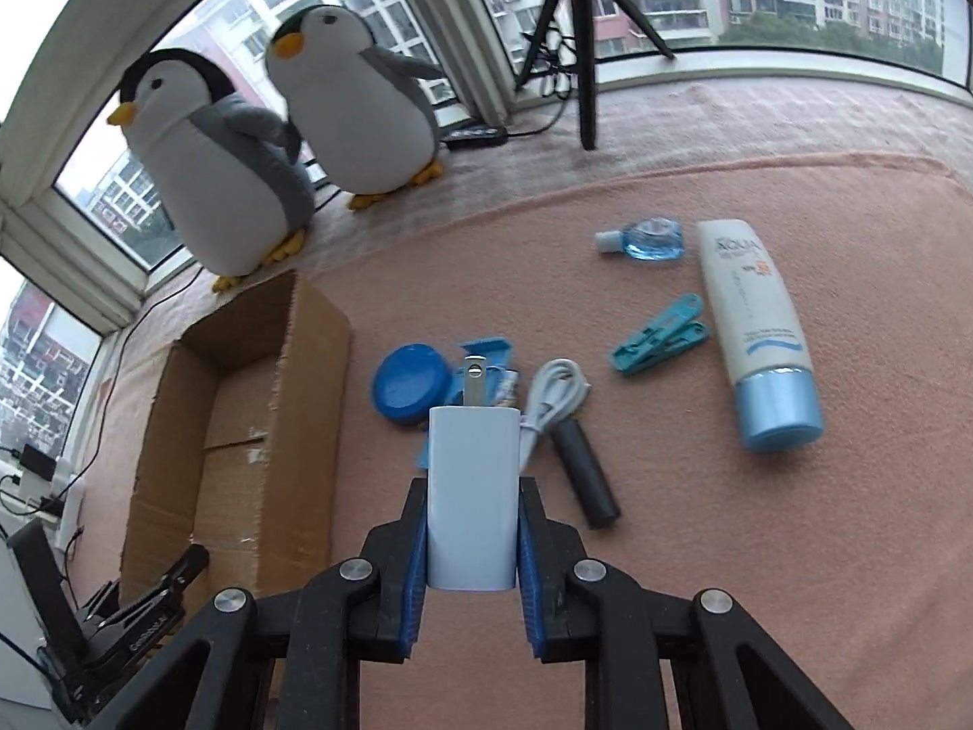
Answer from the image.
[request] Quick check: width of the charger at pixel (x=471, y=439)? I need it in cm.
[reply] 2.3 centimetres
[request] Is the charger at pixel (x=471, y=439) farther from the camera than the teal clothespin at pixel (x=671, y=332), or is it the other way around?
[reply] the teal clothespin
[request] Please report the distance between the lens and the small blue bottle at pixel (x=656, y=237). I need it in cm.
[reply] 22.3 centimetres
